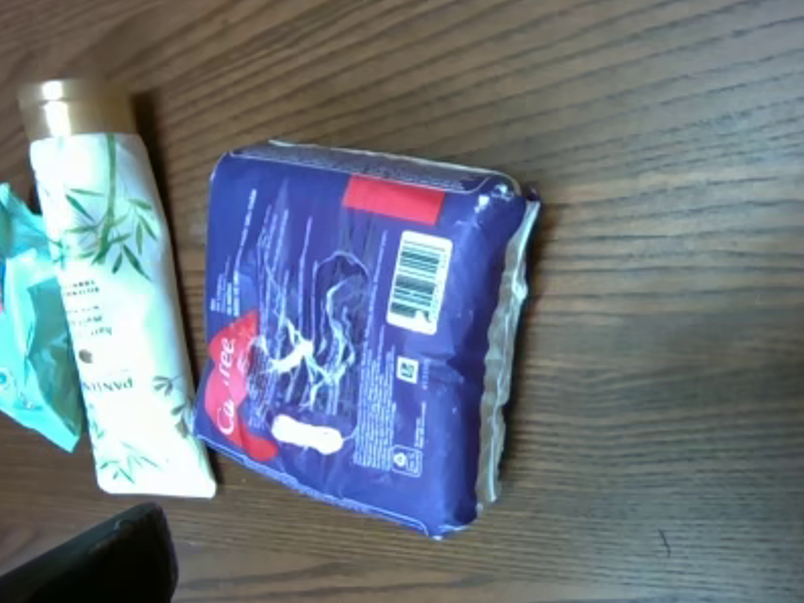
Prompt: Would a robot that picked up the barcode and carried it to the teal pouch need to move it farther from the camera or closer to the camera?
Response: farther

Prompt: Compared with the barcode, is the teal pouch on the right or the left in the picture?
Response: left

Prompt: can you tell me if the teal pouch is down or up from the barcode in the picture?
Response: down

